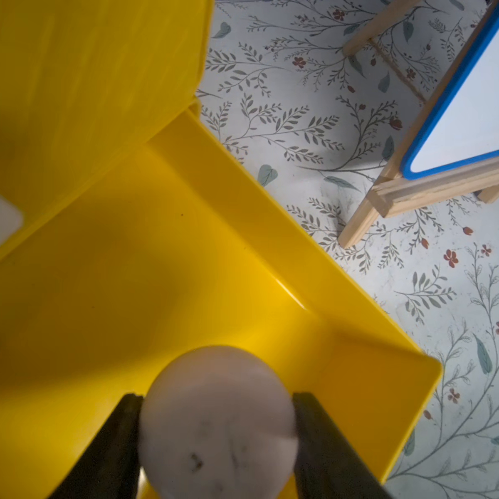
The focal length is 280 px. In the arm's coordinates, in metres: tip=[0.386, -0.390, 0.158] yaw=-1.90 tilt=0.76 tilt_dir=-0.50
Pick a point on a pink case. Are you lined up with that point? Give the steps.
Pink case: at (216, 436)
Going straight down, the gripper lands at: (214, 407)
Error right in the image ≈ -0.003 m
Error up in the image ≈ -0.001 m
Image right, in the arm's axes = (cos(yaw), sin(yaw)) = (cos(-1.90), sin(-1.90)) = (-0.323, -0.946)
Image up, in the arm's axes = (-sin(yaw), cos(yaw)) = (0.946, -0.323)
Move = error right · image right + error up · image up = -0.003 · (-0.323, -0.946) + (-0.001) · (0.946, -0.323) = (0.000, 0.003) m
New position = tip + move = (0.386, -0.390) + (0.000, 0.003) = (0.386, -0.387) m
Distance to move = √(0.000² + 0.003²) = 0.003 m
Lined up (within 0.02 m)? 0.003 < 0.02, so yes
